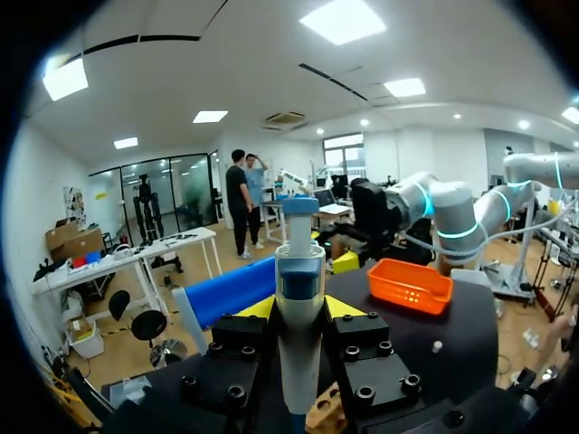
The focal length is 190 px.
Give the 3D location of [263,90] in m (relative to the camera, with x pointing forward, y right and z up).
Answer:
(2.405, -0.545, 2.099)

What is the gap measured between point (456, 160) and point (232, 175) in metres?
5.154

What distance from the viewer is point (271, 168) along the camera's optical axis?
5199 millimetres

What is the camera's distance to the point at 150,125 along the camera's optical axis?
244.1 cm

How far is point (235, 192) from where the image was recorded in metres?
2.758

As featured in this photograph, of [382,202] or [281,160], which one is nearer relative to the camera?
[382,202]

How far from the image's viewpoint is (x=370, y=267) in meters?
0.817

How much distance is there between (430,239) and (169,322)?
2611mm

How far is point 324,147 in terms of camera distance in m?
6.449

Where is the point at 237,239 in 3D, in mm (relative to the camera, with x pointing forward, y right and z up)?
(2951, -977, -208)

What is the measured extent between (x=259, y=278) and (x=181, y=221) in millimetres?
5783

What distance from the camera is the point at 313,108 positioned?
3.383 meters

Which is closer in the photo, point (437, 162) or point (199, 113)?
point (199, 113)

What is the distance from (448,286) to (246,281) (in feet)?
2.092

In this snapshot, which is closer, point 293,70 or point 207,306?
point 207,306

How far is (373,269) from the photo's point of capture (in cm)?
62.7

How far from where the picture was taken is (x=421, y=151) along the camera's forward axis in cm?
405.7

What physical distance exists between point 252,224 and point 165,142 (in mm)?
3447

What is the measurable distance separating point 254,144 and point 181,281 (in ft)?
12.872

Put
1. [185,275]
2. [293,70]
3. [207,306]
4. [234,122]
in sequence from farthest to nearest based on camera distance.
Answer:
[234,122]
[185,275]
[293,70]
[207,306]

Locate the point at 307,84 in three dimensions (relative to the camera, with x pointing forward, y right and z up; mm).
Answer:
(2309, 123, 2125)

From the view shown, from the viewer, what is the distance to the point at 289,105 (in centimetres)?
313.2

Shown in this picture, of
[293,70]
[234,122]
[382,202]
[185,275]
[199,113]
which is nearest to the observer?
[382,202]
